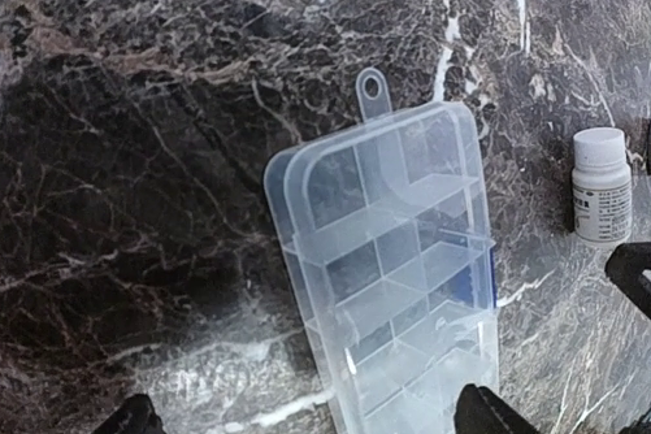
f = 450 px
Query: Using clock directions with 12 straight ahead, is the white cap seen at (x=600, y=146) nearer 3 o'clock or 9 o'clock for someone behind the camera facing the same way?
1: 3 o'clock
2: 9 o'clock
Result: 1
Query: Would the white cap seen at (x=600, y=146) be in the half of this photo touching the neighbouring image if the neighbour went on the right?
1: no
2: yes
Result: 2
Query: If you push the white pill bottle seen at (x=603, y=205) toward the centre of the photo, on which side of it are you, left or right?
1: left
2: right
Result: 2
Query: Cropping away the half of the image with the white pill bottle seen at (x=603, y=205), which half would be kept, left or right?
1: left
2: right
Result: 1
